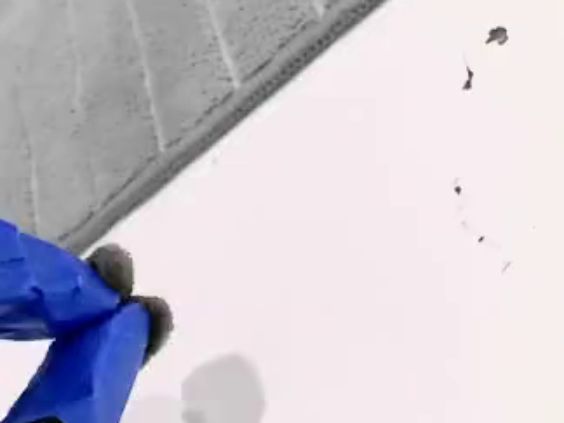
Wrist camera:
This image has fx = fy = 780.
Input: What is the distance between the camera and point (434, 21)? Tell me briefly.
Output: Roughly 14.8 cm from the viewpoint.
Input: Find the towel. Give the pixel, then the depth in cm.
Output: (91, 6), 22.7 cm
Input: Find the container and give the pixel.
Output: The camera can't see the container from here.
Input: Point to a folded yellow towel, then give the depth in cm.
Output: I don't see the folded yellow towel anywhere in the frame.
